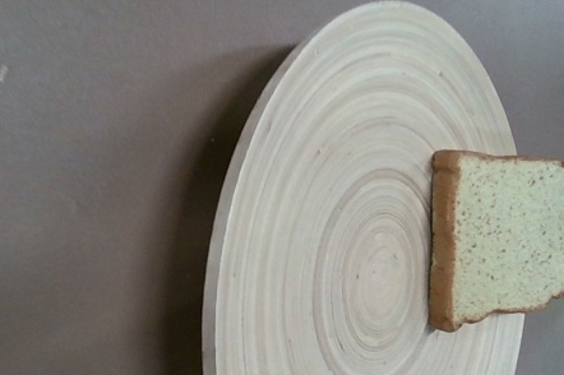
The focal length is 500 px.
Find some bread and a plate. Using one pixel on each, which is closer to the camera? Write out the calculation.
Bread: at (509, 237), depth ≈ 33.1 cm
Plate: at (320, 338), depth ≈ 24.9 cm
Comparison: 24.9 < 33.1
Closer: plate
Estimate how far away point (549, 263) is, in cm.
35.2
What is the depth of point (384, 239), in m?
0.291
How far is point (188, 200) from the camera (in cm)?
21.2
